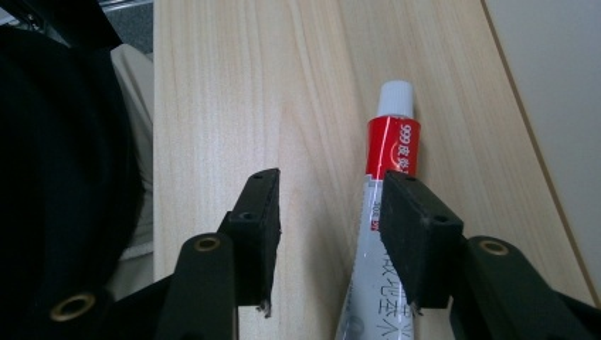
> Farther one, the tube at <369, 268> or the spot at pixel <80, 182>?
the spot at pixel <80, 182>
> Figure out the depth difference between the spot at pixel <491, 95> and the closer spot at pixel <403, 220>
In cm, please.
6.0 cm
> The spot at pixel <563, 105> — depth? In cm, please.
13.1 cm
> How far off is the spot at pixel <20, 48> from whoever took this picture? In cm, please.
24.3 cm
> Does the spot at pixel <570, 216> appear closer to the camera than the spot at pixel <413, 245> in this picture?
no
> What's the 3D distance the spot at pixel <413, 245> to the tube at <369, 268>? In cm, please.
4.1 cm
